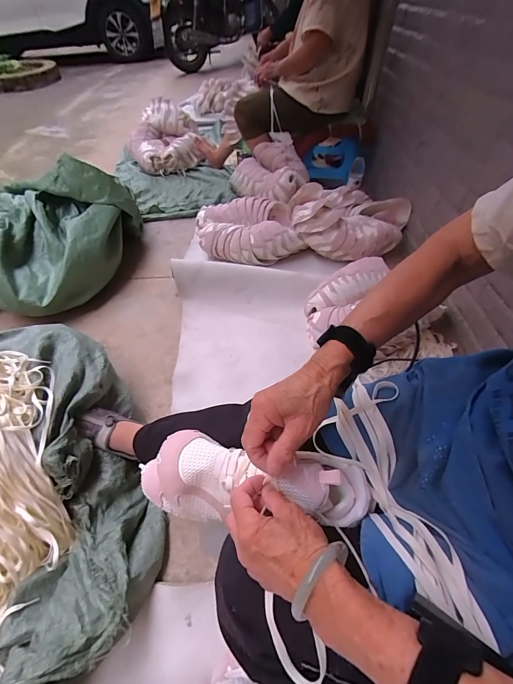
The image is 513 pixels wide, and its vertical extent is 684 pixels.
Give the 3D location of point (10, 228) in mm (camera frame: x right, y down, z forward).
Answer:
(-795, -368, 1068)

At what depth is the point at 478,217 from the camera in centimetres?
32.0

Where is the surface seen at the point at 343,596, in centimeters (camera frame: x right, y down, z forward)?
(6.3, 18.2, 23.7)

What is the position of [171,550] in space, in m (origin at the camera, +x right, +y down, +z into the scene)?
(-0.167, 0.410, 0.649)

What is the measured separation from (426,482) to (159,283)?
110.8 cm

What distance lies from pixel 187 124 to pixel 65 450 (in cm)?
211.8

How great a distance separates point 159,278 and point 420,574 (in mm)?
1191

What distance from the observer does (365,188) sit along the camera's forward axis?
151.8 centimetres

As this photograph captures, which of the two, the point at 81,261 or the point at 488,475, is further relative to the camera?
the point at 81,261

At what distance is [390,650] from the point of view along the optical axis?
0.21 m

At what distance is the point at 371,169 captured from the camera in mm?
1525

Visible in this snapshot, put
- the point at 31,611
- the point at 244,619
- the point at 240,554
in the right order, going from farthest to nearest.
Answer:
the point at 31,611 > the point at 244,619 > the point at 240,554

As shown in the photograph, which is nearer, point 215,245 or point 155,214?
point 215,245

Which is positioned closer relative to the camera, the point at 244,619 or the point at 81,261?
the point at 244,619

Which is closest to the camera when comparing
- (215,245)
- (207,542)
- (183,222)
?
(207,542)

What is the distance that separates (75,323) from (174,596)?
841 mm

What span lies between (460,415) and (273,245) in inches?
37.78

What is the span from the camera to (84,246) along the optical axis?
106.3 centimetres

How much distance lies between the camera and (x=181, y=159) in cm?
195.8

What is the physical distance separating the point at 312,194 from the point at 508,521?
4.047 ft

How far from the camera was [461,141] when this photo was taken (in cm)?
96.7

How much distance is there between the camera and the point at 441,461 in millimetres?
364

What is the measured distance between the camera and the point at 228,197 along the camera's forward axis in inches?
65.97
